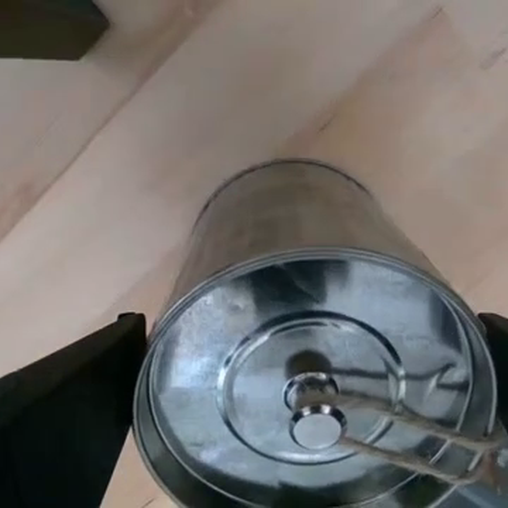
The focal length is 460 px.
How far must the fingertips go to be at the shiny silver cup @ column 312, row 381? 0.017m
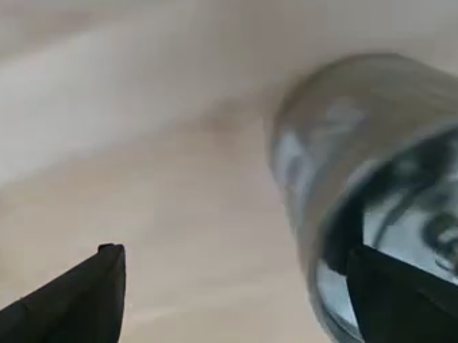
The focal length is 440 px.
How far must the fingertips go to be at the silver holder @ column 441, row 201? 0.051m
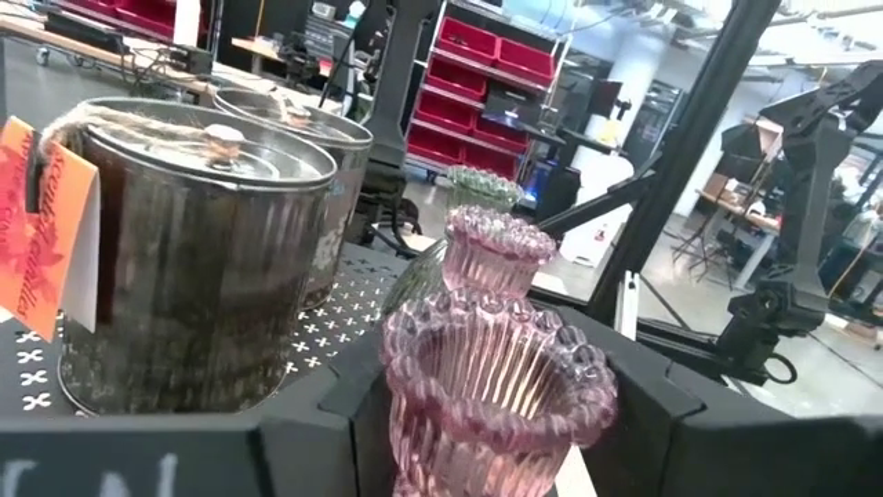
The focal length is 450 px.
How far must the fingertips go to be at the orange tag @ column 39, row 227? 0.117m
